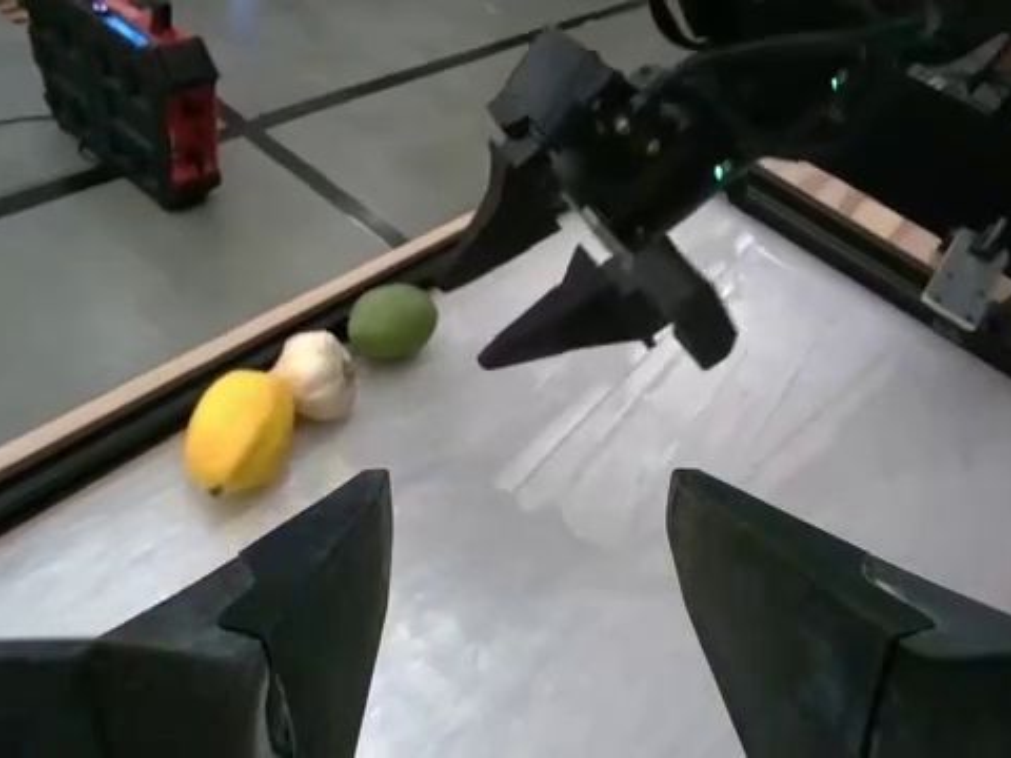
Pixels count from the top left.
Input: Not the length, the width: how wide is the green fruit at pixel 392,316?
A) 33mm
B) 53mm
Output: B) 53mm
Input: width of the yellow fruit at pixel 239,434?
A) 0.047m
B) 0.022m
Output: A) 0.047m
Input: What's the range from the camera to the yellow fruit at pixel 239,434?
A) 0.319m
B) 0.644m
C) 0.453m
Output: A) 0.319m
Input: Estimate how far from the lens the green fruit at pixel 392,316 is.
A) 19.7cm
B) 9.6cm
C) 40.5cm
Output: C) 40.5cm
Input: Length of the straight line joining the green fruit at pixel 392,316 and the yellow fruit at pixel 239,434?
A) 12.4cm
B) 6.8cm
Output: A) 12.4cm
